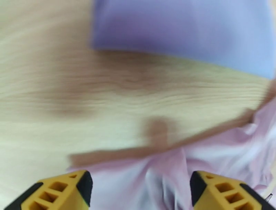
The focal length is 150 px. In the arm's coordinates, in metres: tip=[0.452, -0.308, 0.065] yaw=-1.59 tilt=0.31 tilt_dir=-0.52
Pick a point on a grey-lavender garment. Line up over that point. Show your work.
Grey-lavender garment: at (179, 30)
Where the gripper would land: (133, 147)
Offset right in the image ≈ 0.032 m
Offset up in the image ≈ 0.105 m
Image right, in the arm's axes = (cos(yaw), sin(yaw)) = (cos(-1.59), sin(-1.59)) = (-0.019, -1.000)
Image up, in the arm's axes = (-sin(yaw), cos(yaw)) = (1.000, -0.019)
Move = offset right * image right + offset up * image up = 0.032 * (-0.019, -1.000) + 0.105 * (1.000, -0.019) = (0.104, -0.034) m
New position = tip + move = (0.452, -0.308) + (0.104, -0.034) = (0.556, -0.342) m
Distance to move = sqrt(0.104^2 + (-0.034)^2) = 0.109 m
Already lined up (within 0.02 m)? 0.109 >= 0.02, so no
